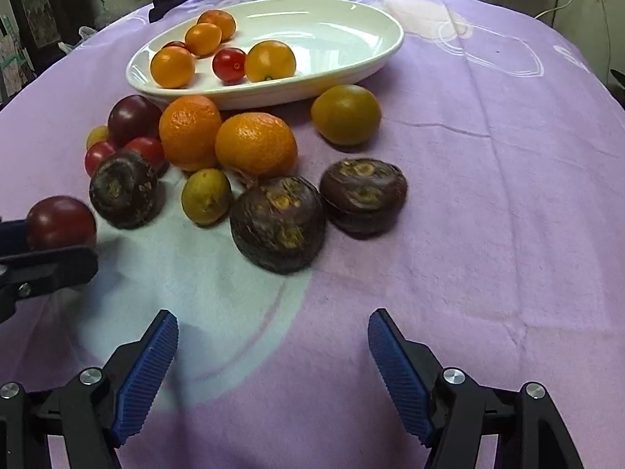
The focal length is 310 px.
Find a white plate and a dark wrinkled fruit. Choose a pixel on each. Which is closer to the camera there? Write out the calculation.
White plate: at (341, 42), depth ≈ 25.4 cm
Dark wrinkled fruit: at (279, 218), depth ≈ 12.7 cm
Comparison: 12.7 < 25.4
Answer: dark wrinkled fruit
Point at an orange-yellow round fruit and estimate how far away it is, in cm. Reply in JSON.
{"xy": [189, 124], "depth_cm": 15.6}
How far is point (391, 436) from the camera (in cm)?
9.1
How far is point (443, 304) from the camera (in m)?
0.118
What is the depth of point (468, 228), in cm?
13.7
